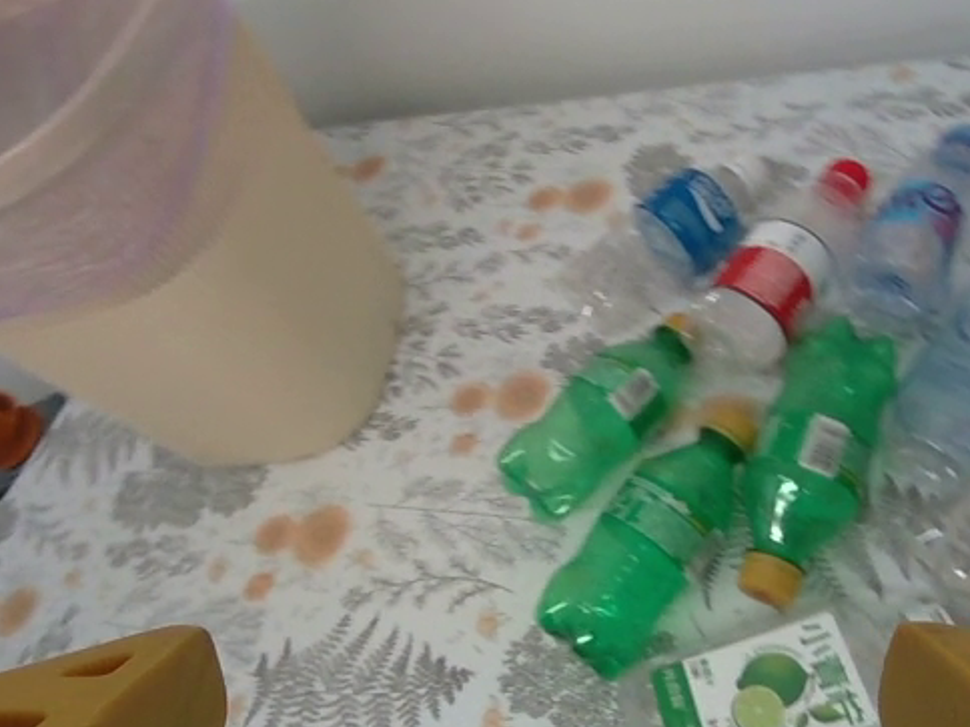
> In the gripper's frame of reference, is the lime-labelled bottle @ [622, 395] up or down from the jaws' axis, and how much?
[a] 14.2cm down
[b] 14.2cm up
a
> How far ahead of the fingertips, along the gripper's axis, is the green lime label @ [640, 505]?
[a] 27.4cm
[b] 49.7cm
a
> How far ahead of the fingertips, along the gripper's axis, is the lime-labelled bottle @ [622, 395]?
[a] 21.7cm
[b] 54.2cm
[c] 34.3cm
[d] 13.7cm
c
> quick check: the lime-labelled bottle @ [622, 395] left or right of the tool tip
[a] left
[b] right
b
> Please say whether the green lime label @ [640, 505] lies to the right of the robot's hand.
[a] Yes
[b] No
a
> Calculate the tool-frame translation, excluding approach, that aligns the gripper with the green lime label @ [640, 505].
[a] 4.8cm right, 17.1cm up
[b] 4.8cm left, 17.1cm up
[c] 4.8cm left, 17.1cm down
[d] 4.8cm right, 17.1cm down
d
